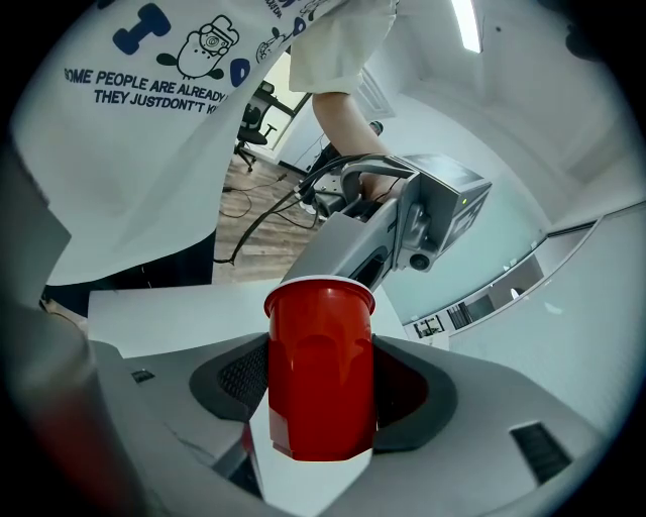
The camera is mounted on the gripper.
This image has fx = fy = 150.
Which of the surface at <260, 255> and the surface at <320, 362> is the camera farther from?
[A] the surface at <260, 255>
[B] the surface at <320, 362>
=> A
Which of the surface at <288, 174> and the surface at <449, 195> is the camera farther from?
[A] the surface at <288, 174>
[B] the surface at <449, 195>
=> A
Which of the surface at <279, 152> and the surface at <444, 229> is the camera farther from?
[A] the surface at <279, 152>
[B] the surface at <444, 229>
=> A
From the camera, how far is the surface at <424, 229>?
[A] 0.6 in
[B] 2.2 in
[C] 1.2 in
[D] 4.2 in
=> D
